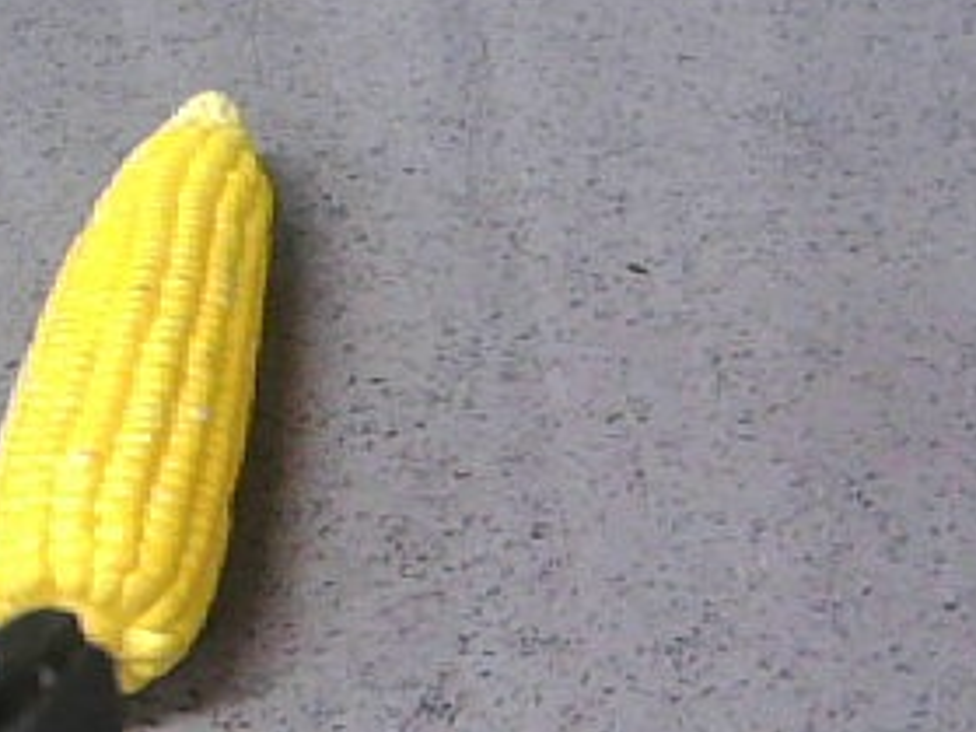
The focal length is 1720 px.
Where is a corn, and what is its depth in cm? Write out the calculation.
Location: (103, 513)
Edges: (32, 350), (246, 414)
Size in the image = √((246 − 32)² + (414 − 350)²) = 223 px
Real size ≈ 4.6 cm
Depth = focal length × real size ÷ size in the image = 1720 × 4.6 ÷ 223 = 35.5 cm
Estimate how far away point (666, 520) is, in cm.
37.1
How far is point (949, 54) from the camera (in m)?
0.499
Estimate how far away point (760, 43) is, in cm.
51.1
